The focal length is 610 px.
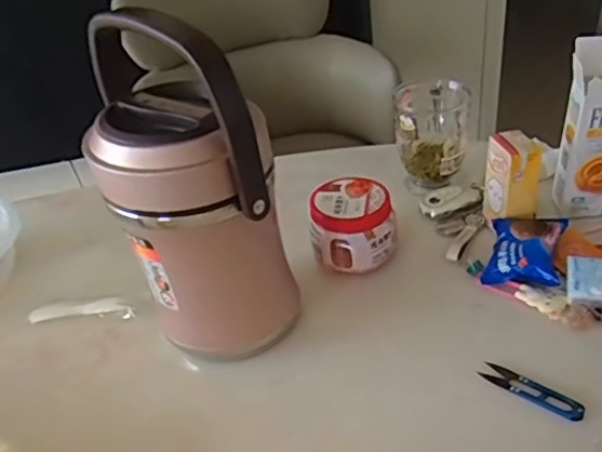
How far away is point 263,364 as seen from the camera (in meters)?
0.60

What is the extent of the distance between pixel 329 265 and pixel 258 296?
0.11 meters

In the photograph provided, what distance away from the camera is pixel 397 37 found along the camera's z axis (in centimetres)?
209.8

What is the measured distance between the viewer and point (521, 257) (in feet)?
1.99

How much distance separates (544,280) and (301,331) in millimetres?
257

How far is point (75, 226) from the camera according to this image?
31.70 inches

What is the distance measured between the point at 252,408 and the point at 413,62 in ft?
5.84

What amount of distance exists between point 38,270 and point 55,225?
0.292 ft

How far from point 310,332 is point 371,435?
0.15 m

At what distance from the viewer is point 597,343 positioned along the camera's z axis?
0.53 metres

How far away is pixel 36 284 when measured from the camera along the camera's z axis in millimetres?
725

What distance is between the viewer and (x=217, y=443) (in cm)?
51.8

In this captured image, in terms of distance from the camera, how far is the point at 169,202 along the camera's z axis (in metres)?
0.50

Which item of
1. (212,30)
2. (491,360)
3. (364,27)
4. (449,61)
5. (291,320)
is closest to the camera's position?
(491,360)

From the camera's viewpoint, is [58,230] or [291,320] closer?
[291,320]

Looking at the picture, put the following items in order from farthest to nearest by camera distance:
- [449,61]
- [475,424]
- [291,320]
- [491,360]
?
[449,61], [291,320], [491,360], [475,424]

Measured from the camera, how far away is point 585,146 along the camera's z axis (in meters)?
0.66

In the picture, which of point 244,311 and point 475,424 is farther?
point 244,311

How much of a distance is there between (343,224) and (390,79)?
0.83m

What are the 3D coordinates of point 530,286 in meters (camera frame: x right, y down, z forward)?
(0.237, 0.060, 0.599)

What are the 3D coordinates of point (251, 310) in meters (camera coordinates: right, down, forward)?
(-0.044, 0.081, 0.579)

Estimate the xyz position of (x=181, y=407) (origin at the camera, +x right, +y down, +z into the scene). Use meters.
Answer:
(-0.105, 0.164, 0.558)

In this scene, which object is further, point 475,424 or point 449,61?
point 449,61
